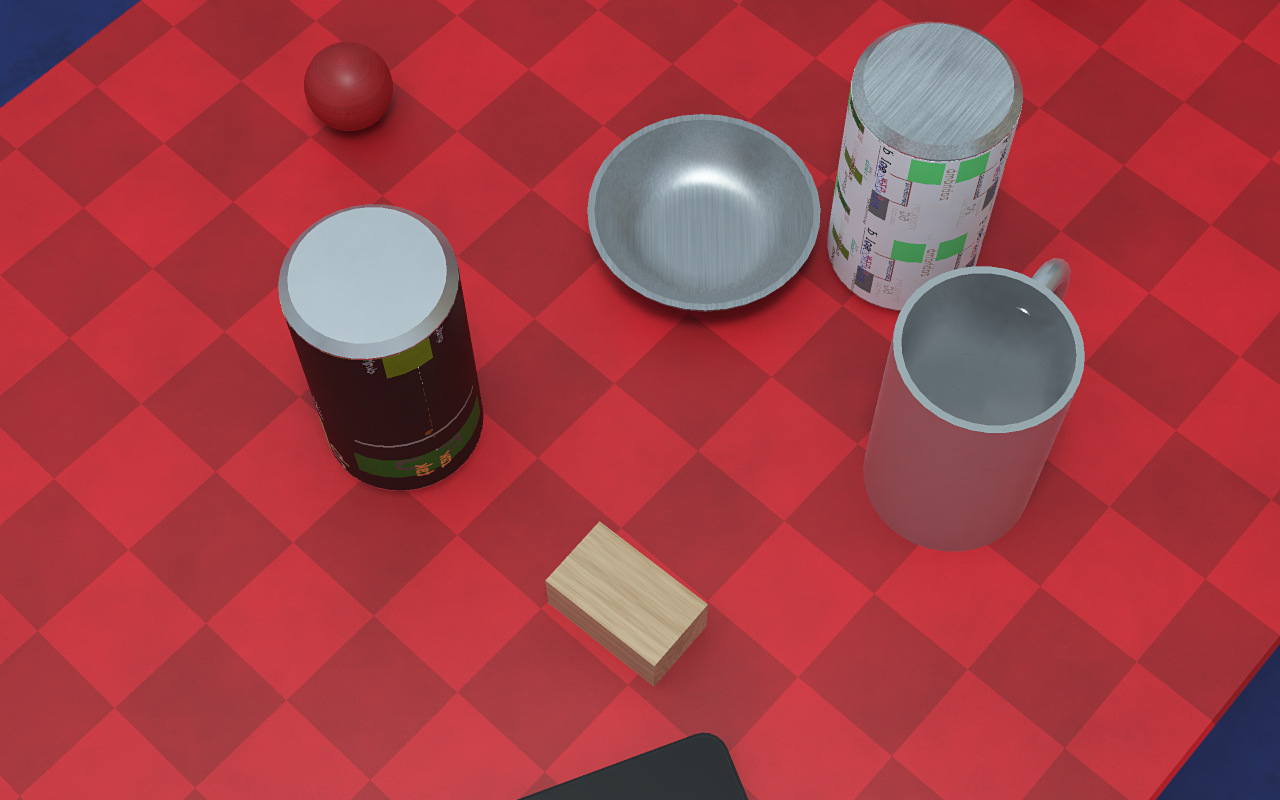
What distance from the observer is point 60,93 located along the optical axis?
87.1 cm

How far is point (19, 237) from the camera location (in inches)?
32.86

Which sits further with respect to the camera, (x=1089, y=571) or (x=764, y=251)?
(x=764, y=251)

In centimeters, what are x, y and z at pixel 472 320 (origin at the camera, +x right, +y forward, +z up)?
(-7.3, 81.4, 3.5)

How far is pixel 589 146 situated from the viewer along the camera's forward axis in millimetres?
856

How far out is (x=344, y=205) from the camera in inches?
33.13

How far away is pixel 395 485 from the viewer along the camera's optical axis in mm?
767

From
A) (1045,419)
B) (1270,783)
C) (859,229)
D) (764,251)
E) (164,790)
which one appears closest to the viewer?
(1045,419)

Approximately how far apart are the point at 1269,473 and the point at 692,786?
276 mm

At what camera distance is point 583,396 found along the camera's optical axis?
0.80 meters

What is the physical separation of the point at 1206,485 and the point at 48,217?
51.7 cm

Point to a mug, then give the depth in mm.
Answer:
(977,375), 765 mm

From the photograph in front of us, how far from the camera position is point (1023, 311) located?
0.71 metres

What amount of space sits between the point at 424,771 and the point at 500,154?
28.8 centimetres

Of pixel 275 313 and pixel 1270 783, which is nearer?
pixel 275 313

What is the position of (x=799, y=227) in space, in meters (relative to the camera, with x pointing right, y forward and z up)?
(0.069, 0.816, 0.075)

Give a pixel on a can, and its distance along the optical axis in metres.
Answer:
[384, 344], 0.670 metres

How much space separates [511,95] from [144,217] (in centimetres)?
17.5

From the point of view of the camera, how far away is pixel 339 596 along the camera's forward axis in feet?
2.48
